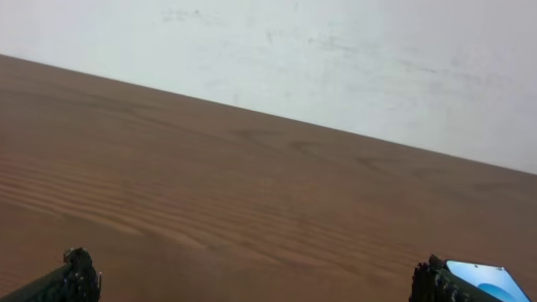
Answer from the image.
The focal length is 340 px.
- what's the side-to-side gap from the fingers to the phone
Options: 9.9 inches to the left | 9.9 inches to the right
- 9.9 inches to the right
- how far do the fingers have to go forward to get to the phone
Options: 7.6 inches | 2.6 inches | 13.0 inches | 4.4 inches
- 7.6 inches
